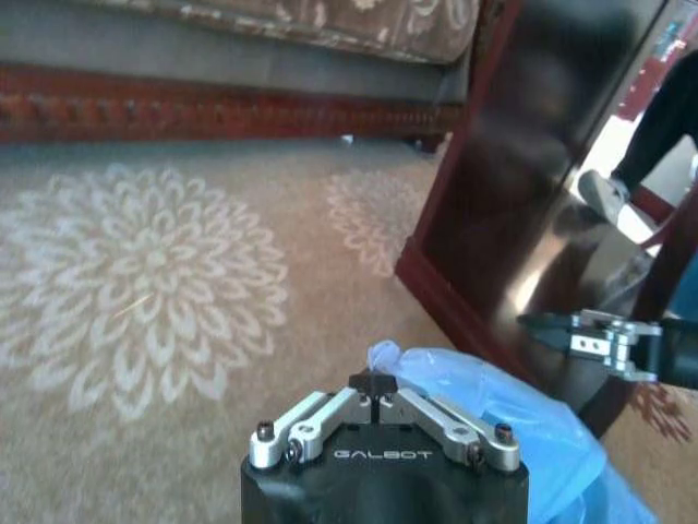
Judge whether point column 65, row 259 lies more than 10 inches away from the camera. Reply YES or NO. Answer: YES
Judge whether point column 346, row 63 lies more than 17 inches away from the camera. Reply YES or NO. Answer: YES
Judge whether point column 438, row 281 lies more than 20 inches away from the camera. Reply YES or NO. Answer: YES
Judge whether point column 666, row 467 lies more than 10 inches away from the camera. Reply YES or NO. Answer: YES
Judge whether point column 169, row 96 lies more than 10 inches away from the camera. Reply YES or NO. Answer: YES
